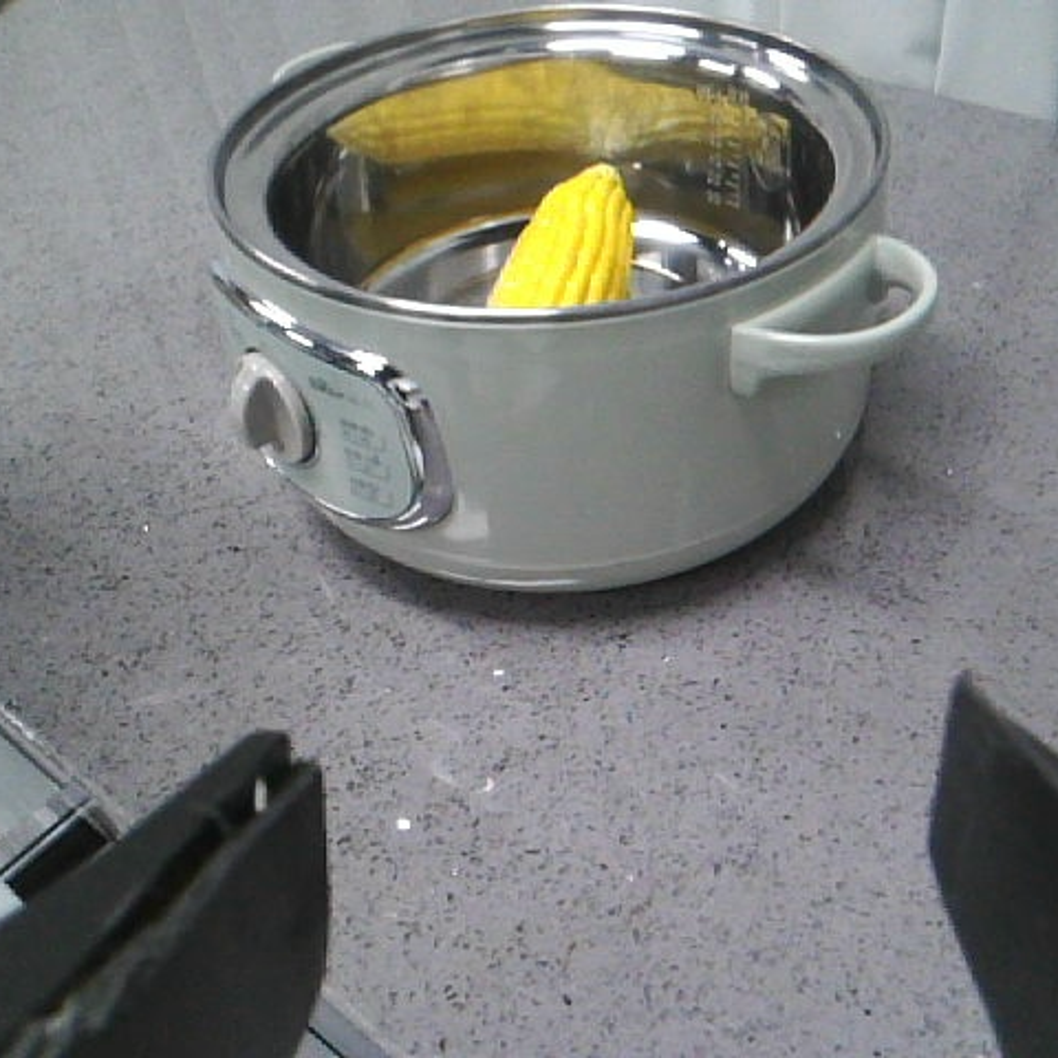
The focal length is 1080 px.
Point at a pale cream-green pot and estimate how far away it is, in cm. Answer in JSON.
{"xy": [565, 439], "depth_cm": 33.2}
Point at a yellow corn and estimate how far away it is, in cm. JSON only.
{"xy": [565, 236], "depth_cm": 42.1}
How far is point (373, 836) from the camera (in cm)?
34.0
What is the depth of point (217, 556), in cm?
43.1
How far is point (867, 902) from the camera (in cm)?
31.8
